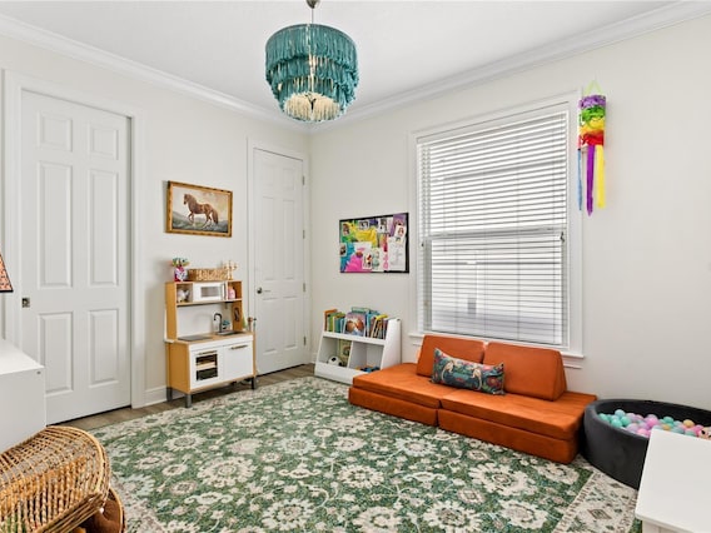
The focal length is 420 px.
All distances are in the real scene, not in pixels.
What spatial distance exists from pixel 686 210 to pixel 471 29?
6.21 ft

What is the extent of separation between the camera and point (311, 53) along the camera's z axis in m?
2.08

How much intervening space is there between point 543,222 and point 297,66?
227cm

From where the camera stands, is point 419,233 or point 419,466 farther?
point 419,233

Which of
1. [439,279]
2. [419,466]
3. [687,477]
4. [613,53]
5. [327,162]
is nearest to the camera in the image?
[687,477]

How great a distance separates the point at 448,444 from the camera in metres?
2.73

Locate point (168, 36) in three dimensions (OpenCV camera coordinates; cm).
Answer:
(-138, -169, 304)

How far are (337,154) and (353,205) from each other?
26.5 inches

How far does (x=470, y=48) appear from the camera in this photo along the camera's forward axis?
3224mm

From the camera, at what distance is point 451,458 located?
2.54 meters

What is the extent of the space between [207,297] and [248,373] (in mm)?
823

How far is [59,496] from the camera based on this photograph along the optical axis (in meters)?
1.22

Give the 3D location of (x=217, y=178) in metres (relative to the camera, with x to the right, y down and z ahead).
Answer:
(-1.38, -0.88, 4.12)

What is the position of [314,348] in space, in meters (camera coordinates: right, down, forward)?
(-0.50, 1.00, 5.06)

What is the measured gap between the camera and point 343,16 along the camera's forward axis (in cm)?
279

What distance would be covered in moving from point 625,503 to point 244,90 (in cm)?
419

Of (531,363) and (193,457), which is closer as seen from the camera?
(193,457)

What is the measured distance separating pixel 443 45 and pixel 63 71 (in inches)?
114

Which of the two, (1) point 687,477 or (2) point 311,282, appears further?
(2) point 311,282

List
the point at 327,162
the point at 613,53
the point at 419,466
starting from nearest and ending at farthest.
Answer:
the point at 419,466 < the point at 613,53 < the point at 327,162

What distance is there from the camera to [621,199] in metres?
2.95

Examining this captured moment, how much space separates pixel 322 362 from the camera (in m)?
4.44

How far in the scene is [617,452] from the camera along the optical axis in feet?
7.42
